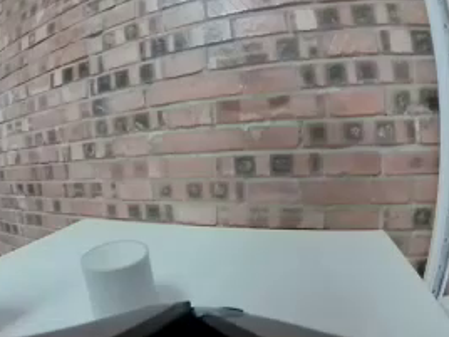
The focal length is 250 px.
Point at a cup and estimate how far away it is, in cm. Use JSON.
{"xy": [118, 274], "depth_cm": 25.5}
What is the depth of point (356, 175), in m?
0.472
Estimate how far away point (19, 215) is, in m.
0.957
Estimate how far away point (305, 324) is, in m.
0.256
